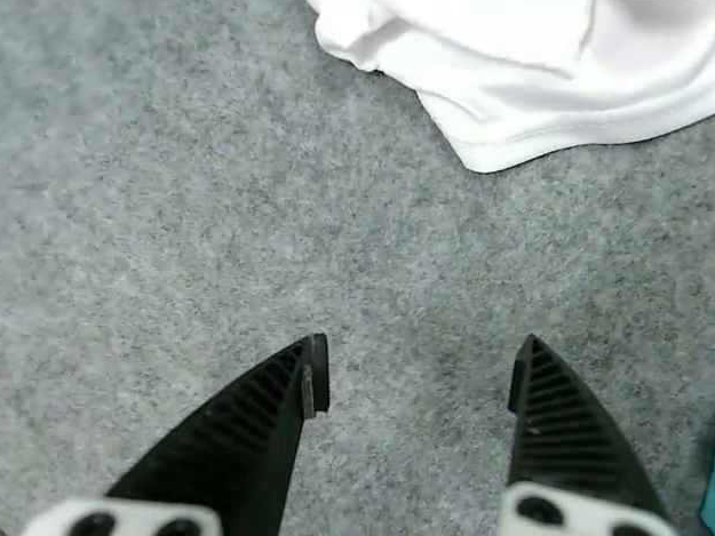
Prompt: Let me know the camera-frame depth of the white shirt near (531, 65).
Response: roughly 167 millimeters

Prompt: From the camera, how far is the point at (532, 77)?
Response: roughly 168 millimeters

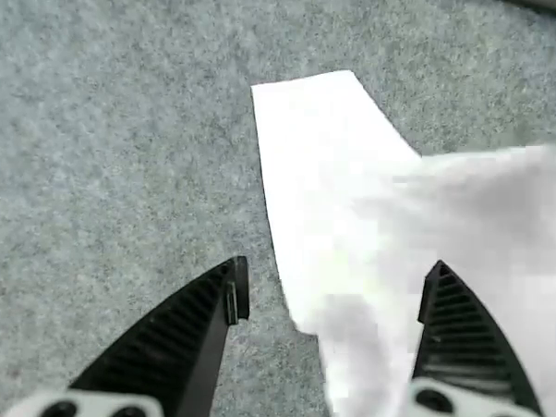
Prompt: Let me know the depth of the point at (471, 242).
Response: roughly 190 millimeters

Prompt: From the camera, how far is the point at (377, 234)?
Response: roughly 187 millimeters

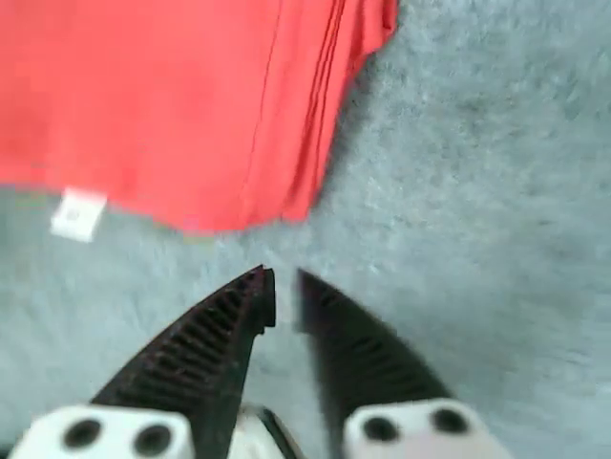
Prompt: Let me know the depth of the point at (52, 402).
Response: roughly 242 millimeters

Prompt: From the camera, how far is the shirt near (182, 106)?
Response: roughly 183 millimeters

